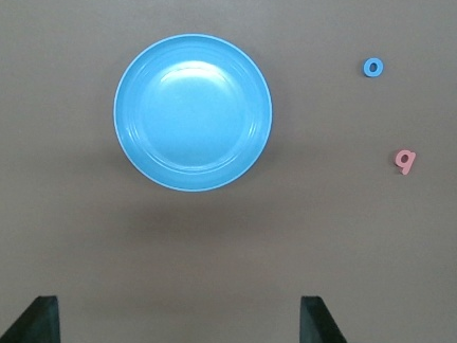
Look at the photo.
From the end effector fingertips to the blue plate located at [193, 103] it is 38.2 centimetres.
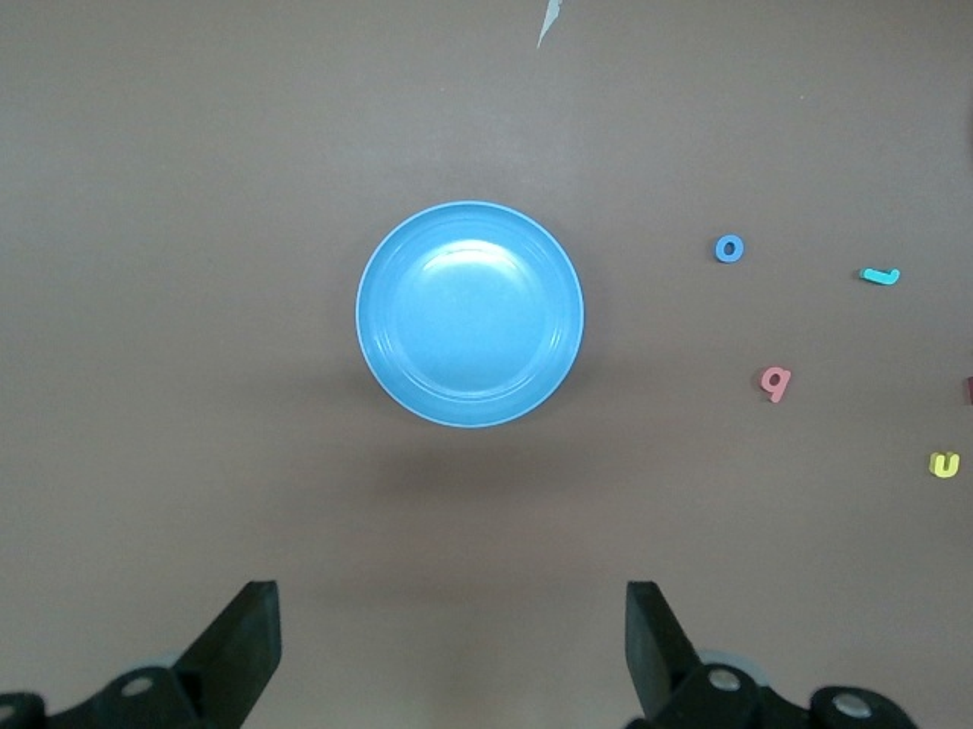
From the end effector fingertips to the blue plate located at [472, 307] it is 38.2 centimetres.
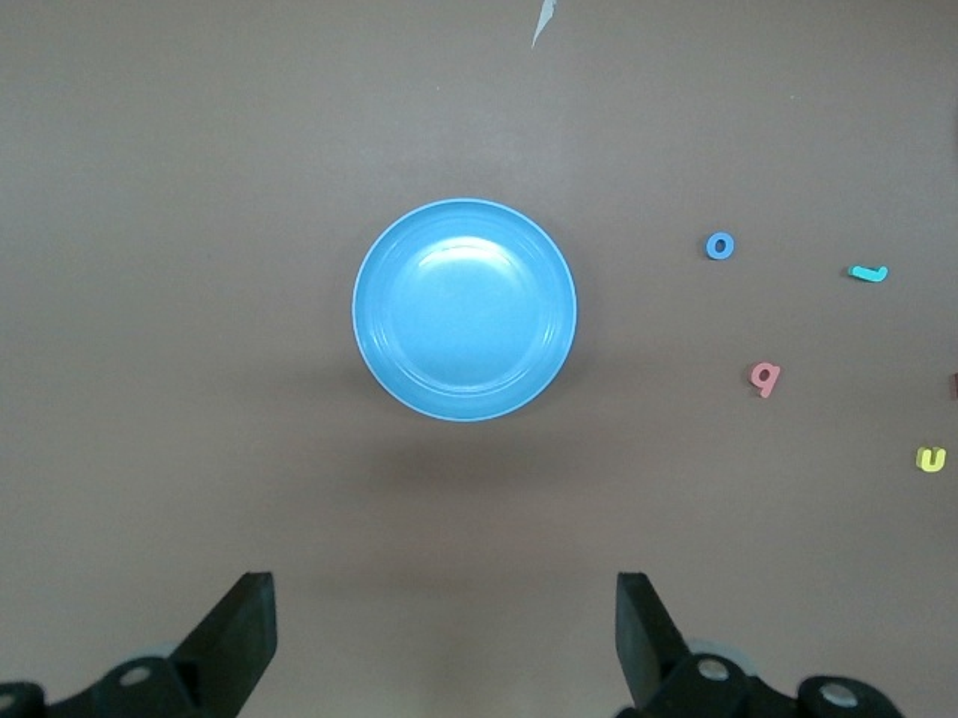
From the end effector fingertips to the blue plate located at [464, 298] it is 38.2 centimetres.
